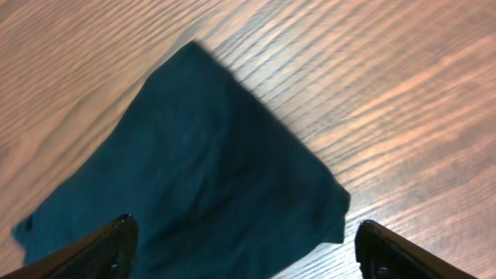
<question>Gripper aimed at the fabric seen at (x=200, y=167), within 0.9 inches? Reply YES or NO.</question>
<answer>NO.</answer>
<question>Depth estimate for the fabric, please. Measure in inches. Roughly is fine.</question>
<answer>8 inches.</answer>
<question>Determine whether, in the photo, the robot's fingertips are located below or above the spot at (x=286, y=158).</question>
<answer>Below.</answer>
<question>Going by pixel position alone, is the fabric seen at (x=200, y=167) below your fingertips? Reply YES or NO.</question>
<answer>NO.</answer>
